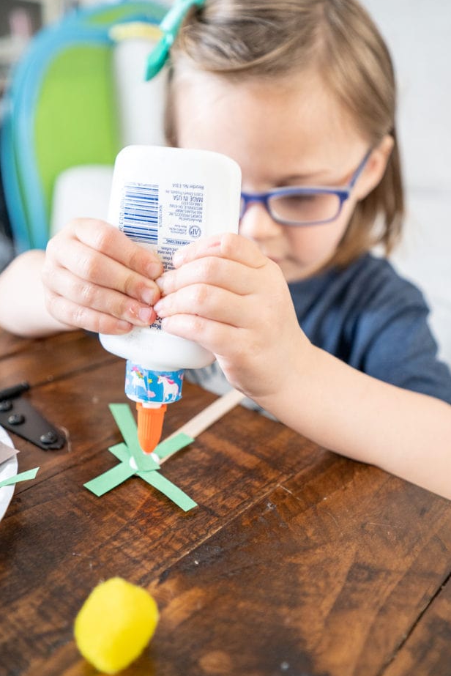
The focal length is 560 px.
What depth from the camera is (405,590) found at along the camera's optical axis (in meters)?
0.30

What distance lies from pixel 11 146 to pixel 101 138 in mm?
255

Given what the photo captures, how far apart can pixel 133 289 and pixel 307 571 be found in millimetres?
193

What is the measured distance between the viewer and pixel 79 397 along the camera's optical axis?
48cm

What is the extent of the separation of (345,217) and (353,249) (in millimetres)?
71

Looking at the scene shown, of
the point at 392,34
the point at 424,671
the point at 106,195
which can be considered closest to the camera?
the point at 424,671

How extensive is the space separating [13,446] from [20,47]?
3.05m

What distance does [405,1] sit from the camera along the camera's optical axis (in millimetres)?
1395

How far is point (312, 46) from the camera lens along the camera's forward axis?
0.63 m

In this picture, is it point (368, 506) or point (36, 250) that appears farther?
point (36, 250)

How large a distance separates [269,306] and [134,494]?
15cm

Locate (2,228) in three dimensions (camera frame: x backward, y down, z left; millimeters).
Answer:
(-1207, -236, 481)

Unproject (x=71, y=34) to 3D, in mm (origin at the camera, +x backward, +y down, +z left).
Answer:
(-1180, -647, 328)

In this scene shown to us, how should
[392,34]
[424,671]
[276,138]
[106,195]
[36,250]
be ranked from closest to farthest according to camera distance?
[424,671] < [276,138] < [36,250] < [106,195] < [392,34]

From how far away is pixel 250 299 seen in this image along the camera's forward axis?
35 cm

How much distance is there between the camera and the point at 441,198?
1.39 m

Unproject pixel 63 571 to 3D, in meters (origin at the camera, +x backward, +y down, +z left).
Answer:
(-0.30, 0.12, 0.09)

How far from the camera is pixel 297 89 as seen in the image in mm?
600

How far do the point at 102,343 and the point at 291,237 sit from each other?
0.37m

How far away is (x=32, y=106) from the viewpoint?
113 centimetres

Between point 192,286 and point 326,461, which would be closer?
point 192,286

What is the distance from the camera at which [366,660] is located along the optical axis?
26 centimetres
